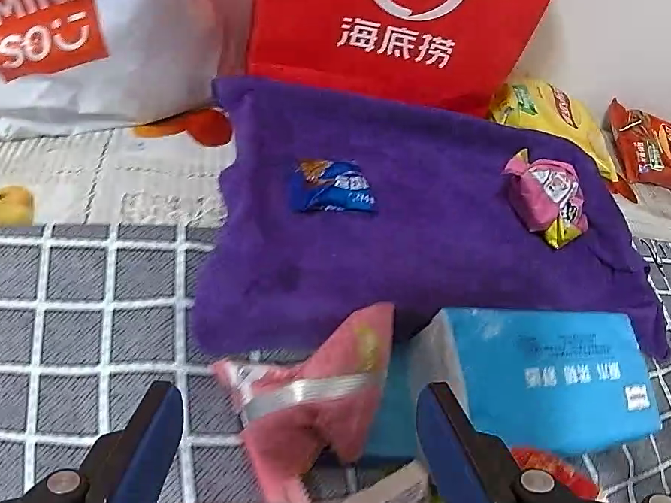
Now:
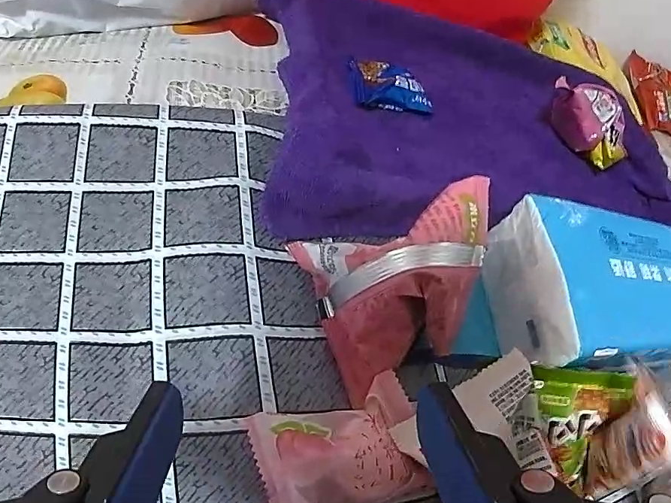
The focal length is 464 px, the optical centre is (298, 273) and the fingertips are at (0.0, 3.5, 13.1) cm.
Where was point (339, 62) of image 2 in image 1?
[281, 165]
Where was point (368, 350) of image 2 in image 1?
[273, 462]
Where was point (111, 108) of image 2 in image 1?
[68, 229]
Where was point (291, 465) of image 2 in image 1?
out of view
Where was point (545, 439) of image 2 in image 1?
out of view
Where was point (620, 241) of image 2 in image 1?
[543, 347]
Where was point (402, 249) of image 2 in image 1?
[300, 381]
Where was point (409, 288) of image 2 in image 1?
[303, 417]
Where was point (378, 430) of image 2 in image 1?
out of view
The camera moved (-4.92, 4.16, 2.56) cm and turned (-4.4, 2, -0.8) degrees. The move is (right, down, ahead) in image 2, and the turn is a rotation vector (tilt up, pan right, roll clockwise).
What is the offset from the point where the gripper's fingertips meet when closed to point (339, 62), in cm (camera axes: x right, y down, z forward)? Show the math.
In image 1: (281, 165)
Lens distortion: large, but it has little effect on this depth
Without the rotation = (281, 165) rotated by (4.4, -2, 0.8) degrees = (266, 126)
Disparity in x = 266 - 339 = -73 px
Pixels from centre = 266 - 298 = -32 px
Depth = (focal length · move right - pixels from centre · move ahead) / disparity = (464 · (-4.92) - (-32) · 2.56) / (-73) = (-2282.88 - (-81.92)) / (-73) = -2200.96 / (-73) = 30.2 cm
Right of the camera ≈ 2.8 cm
Down from the camera ≈ -14.8 cm
Offset = (right, down, depth) - fingertips = (2.8, -14.8, 30.2) - (0.0, 3.5, 13.1) = (2.8, -18.3, 17.1) cm
If I closed now, would that point be between the fingertips? no
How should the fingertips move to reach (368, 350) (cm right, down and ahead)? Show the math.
In image 1: (273, 462)
Lens distortion: small
Without the rotation = (273, 462) rotated by (4.4, -2, 0.8) degrees = (255, 422)
Disparity in x = 255 - 368 = -113 px
Pixels from centre = 255 - 298 = -43 px
Depth = (focal length · move right - pixels from centre · move ahead) / disparity = (464 · (-4.92) - (-43) · 2.56) / (-113) = (-2282.88 - (-110.08)) / (-113) = -2172.8 / (-113) = 19.2 cm
Right of the camera = (x - centre x) · depth / focal length = (368 - 298) · 19.2 / 464 = 2.9 cm
Down from the camera = (y - centre y) · depth / focal length = (350 - 273) · 19.2 / 464 = 3.2 cm
Offset = (right, down, depth) - fingertips = (2.9, 3.2, 19.2) - (0.0, 3.5, 13.1) = (2.9, -0.3, 6.1) cm
If I closed now, would that point be between the fingertips? no
